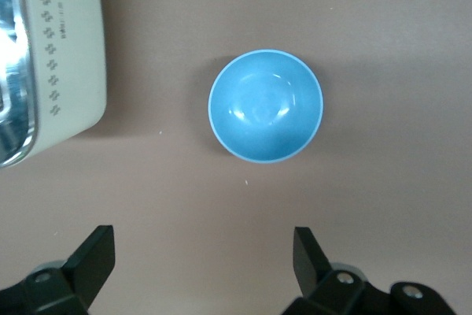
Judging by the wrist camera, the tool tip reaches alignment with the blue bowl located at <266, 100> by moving up.
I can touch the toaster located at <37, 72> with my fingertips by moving 137 millimetres to the left, 100 millimetres up and 85 millimetres forward.
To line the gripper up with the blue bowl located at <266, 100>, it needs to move 66 millimetres to the right.
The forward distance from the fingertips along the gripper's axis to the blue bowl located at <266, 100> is 238 millimetres.
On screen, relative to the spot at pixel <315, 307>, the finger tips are higher.
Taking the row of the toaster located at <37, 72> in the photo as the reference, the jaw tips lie below it.
